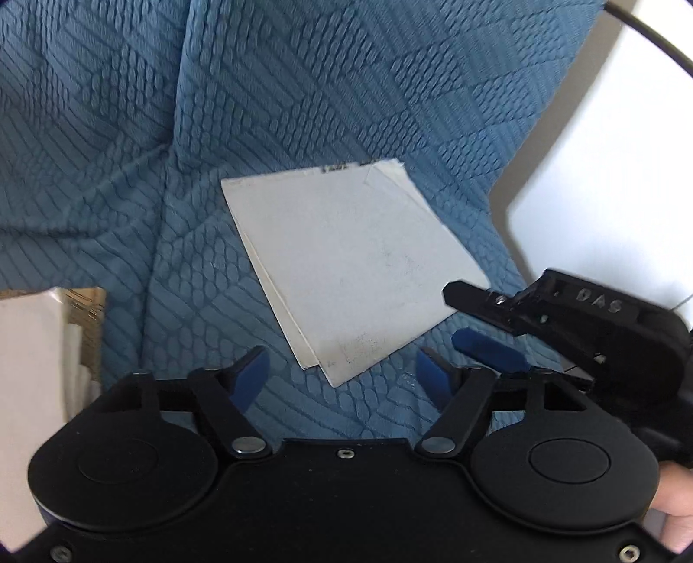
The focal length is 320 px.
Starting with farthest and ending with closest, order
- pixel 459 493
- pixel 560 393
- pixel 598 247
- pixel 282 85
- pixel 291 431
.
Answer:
pixel 598 247
pixel 282 85
pixel 291 431
pixel 560 393
pixel 459 493

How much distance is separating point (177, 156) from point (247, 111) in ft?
0.239

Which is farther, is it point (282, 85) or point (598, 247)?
point (598, 247)

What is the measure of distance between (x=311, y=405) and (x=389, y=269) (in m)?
0.128

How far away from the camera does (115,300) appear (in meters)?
0.171

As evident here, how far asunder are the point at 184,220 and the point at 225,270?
55mm

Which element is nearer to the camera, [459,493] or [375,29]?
[459,493]

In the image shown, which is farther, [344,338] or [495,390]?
[344,338]

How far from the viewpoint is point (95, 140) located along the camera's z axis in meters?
0.206

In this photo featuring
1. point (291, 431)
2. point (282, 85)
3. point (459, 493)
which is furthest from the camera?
point (282, 85)

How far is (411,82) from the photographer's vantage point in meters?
0.258

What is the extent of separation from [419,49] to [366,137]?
10.7cm

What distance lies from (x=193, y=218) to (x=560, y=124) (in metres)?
0.469

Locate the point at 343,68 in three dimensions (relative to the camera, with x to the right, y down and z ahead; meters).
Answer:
(0.000, -0.172, 0.232)

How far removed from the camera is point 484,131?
0.308 meters

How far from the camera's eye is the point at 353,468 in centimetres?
5.4

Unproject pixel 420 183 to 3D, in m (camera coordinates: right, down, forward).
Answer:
(0.085, -0.100, 0.343)

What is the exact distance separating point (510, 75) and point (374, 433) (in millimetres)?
342

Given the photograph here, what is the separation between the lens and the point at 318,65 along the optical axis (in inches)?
8.82

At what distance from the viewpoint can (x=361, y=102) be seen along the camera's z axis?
0.881 feet

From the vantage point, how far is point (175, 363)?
170mm

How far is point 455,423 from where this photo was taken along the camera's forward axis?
6.7cm

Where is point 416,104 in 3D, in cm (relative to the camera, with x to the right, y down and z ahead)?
(7.1, -16.6, 28.0)
